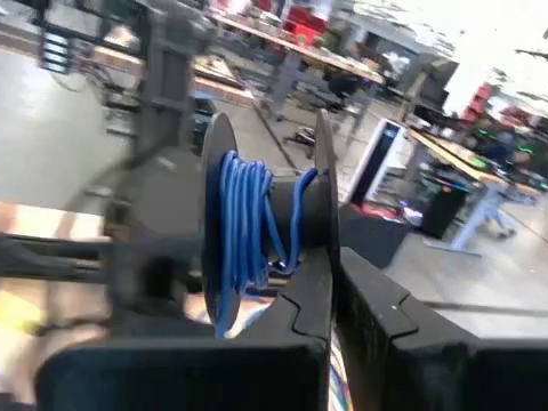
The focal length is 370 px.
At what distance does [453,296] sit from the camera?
97.06 inches

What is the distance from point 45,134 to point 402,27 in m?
4.282

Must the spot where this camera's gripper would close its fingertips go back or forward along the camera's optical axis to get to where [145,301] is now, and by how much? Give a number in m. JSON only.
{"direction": "forward", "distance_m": 0.144}

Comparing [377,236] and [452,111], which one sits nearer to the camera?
[377,236]

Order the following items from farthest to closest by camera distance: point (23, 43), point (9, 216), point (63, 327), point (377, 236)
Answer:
point (23, 43) > point (377, 236) > point (9, 216) > point (63, 327)

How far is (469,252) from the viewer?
10.457 feet

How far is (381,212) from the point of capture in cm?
230.9

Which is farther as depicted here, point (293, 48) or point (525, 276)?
point (293, 48)

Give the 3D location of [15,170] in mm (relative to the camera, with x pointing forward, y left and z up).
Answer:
(2125, 1452, 197)

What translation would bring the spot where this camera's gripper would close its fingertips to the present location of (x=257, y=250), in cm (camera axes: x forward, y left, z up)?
(1.1, 2.2, 0.3)

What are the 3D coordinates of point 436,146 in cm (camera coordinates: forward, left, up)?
(308.1, -141.6, 51.2)

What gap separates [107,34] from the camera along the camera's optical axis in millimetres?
1857

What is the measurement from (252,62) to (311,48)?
0.754 m

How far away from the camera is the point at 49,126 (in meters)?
2.690

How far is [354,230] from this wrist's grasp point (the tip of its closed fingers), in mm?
2168

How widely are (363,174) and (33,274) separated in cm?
214.6

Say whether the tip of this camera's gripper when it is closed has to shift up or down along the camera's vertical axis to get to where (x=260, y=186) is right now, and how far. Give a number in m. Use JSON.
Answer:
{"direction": "up", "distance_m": 0.024}

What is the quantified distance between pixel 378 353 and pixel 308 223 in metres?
0.059

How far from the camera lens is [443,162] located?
3322mm

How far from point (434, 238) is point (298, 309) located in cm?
350.2

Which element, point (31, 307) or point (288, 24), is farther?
point (288, 24)

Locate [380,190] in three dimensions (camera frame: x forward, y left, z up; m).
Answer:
(3.447, -1.028, 0.150)

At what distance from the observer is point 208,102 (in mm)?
2488

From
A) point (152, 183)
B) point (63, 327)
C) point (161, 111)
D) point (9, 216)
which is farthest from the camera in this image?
point (9, 216)

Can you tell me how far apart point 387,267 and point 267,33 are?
10.350 feet

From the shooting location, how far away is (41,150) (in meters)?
2.399

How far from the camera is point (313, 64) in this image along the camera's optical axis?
14.421 ft
